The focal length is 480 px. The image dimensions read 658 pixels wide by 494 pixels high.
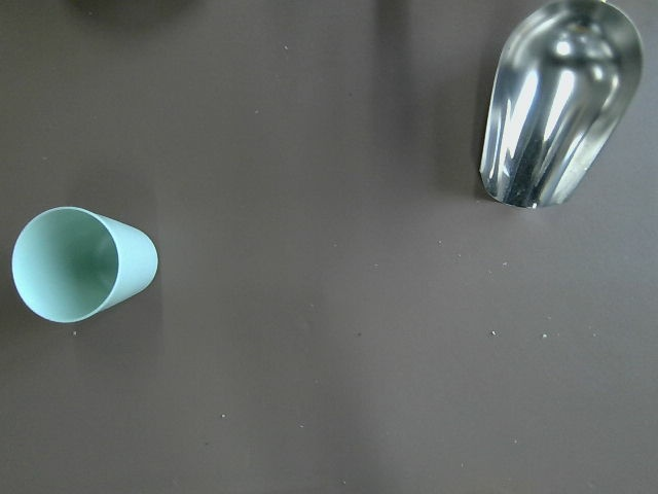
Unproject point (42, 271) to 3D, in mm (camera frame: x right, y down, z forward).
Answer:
(-205, 18, 338)

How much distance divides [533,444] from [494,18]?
0.34 m

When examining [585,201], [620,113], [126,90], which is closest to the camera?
[620,113]

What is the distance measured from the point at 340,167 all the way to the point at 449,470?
0.26 metres

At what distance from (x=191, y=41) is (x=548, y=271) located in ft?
1.12

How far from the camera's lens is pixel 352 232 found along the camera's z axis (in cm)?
38.5

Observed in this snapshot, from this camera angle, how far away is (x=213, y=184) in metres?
0.39

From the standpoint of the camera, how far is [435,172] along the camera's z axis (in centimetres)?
38.0

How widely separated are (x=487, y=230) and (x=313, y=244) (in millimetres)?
140

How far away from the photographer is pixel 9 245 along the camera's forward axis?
0.40 meters

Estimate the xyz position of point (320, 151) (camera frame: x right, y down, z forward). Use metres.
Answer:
(-0.008, -0.076, 0.386)

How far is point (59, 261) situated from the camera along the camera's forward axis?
0.35 m

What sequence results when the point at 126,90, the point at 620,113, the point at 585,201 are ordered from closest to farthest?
the point at 620,113, the point at 585,201, the point at 126,90

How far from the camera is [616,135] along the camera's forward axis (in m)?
0.37

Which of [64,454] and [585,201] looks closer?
[585,201]

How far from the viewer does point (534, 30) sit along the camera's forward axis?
33.8 centimetres

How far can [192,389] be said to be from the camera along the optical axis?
395 mm

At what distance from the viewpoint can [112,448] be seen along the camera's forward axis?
0.40 metres

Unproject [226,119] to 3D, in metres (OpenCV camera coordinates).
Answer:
(-0.085, -0.103, 0.390)

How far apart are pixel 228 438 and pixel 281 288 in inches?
5.20

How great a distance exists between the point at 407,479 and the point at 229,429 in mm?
150

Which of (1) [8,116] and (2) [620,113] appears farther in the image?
(1) [8,116]

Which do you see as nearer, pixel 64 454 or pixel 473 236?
pixel 473 236
